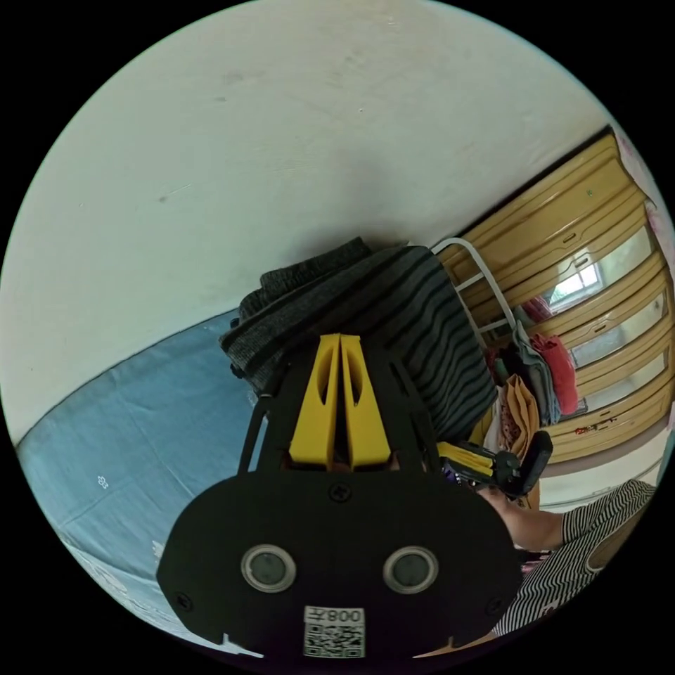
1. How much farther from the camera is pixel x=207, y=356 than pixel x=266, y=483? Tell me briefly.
Estimated 36.8 cm.
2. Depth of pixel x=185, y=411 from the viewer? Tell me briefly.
About 35.3 cm from the camera.
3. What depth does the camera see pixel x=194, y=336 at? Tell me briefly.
Estimated at 41.3 cm.
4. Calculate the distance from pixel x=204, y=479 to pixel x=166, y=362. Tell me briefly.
roughly 28.8 cm
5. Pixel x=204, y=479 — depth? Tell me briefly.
31.1 cm, roughly.
